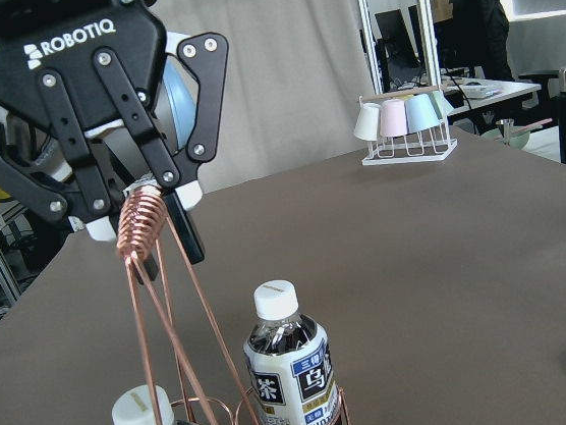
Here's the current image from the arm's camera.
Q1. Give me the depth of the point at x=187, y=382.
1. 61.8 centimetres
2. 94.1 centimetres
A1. 1

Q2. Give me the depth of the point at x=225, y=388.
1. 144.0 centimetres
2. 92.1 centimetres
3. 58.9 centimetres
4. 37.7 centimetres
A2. 3

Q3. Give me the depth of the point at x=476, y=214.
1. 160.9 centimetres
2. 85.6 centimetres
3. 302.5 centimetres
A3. 2

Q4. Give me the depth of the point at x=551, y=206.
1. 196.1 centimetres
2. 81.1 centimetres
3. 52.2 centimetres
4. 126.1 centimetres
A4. 2

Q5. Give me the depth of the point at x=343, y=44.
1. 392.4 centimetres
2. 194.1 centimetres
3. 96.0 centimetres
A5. 2

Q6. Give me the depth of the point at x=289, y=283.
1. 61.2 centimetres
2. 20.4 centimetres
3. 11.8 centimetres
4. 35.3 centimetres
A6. 4

